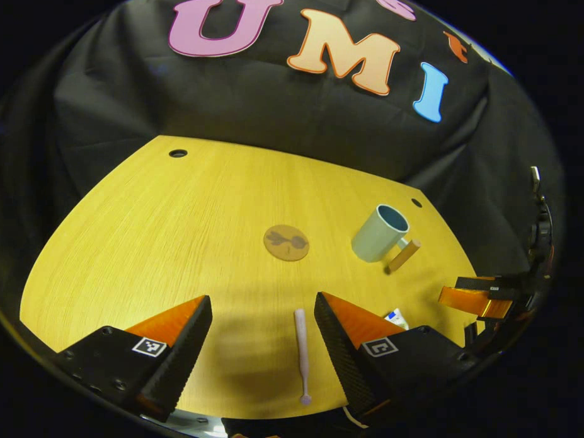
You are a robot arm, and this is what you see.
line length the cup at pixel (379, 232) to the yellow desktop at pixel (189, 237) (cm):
31
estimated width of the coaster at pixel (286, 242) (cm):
8
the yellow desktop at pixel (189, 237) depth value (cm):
31
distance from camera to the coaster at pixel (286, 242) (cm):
34
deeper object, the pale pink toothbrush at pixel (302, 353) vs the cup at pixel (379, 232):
cup
